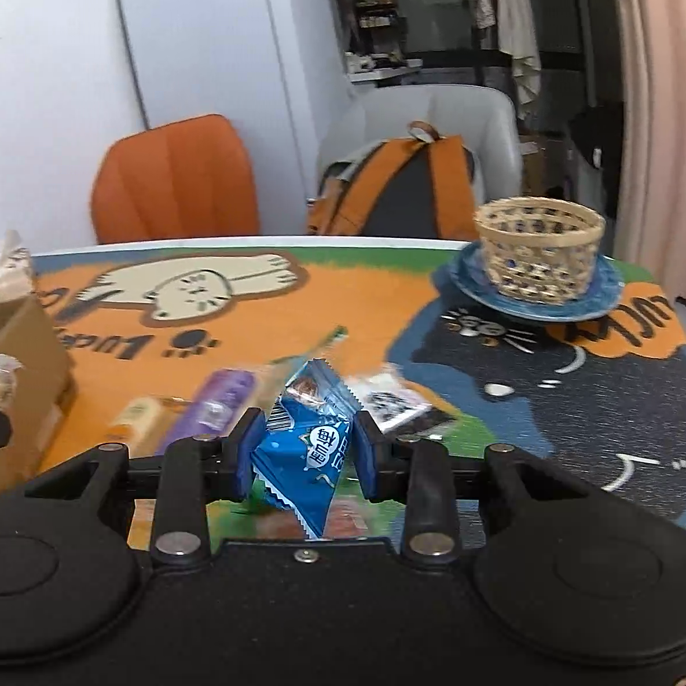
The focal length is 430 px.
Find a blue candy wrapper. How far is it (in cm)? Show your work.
Location: (301, 454)
Endpoints: (267, 434), (344, 458)
Span in pixels = √((344 − 267)² + (458 − 434)²) = 81 px
Physical span ≈ 2.5 cm
Depth = focal length × physical span ÷ span in pixels = 430 × 2.5 ÷ 81 = 13.3 cm
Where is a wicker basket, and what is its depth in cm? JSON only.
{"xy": [539, 242], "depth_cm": 28.1}
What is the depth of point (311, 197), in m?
1.179
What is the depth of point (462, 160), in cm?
69.7
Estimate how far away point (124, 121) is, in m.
1.144
